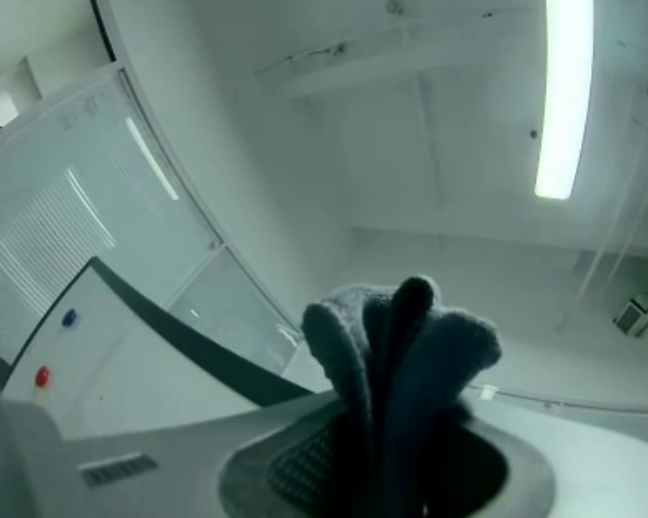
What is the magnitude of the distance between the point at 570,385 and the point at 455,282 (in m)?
1.360

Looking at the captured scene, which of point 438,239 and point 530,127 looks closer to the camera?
point 530,127

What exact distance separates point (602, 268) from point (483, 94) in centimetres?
201.7

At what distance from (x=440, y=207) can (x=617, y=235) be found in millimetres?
1657

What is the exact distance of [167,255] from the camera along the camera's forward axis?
1.514m

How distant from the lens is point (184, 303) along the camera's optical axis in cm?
161.4

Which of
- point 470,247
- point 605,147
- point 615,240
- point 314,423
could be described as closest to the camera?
point 314,423

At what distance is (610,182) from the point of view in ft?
3.500

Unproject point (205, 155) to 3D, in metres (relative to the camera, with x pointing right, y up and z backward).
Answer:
(-0.794, 0.667, -1.603)

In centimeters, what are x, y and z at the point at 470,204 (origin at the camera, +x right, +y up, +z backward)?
(128.2, 51.1, -196.3)

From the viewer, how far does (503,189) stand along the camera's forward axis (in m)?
1.690

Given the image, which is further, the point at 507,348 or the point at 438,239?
the point at 438,239

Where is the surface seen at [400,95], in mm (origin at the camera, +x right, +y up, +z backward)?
(525, 1261, -1678)

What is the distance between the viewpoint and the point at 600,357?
3.708 ft

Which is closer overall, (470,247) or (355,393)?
(355,393)

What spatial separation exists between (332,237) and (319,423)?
2.687m

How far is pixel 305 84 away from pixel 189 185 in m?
1.222

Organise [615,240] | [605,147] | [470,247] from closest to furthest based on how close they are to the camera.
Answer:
1. [605,147]
2. [615,240]
3. [470,247]

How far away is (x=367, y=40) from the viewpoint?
1.500 m

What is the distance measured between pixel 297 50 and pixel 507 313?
2.861 meters

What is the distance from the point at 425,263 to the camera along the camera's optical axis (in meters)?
2.474

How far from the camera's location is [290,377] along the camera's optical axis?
7.432 ft

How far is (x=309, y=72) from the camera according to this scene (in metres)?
1.862
